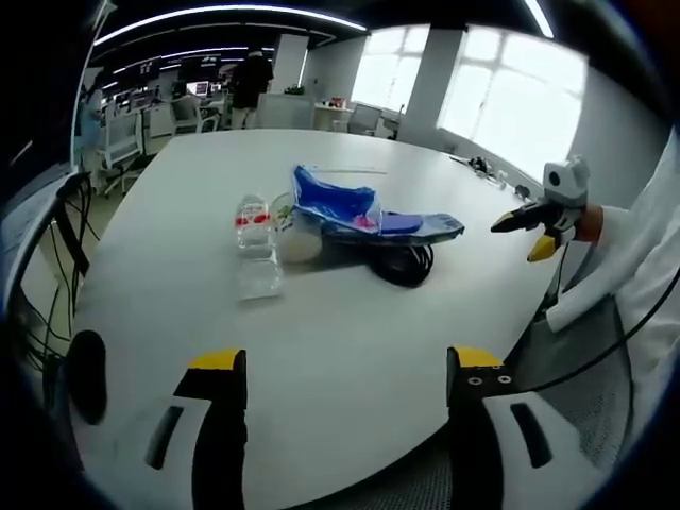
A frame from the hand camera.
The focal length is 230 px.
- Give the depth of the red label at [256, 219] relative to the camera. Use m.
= 0.249
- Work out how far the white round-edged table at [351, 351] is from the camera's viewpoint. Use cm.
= 20.9
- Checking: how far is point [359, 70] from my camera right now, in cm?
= 349.8
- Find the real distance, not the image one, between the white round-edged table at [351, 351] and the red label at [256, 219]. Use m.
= 0.182
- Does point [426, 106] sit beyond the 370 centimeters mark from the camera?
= No.
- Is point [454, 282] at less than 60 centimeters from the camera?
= Yes.
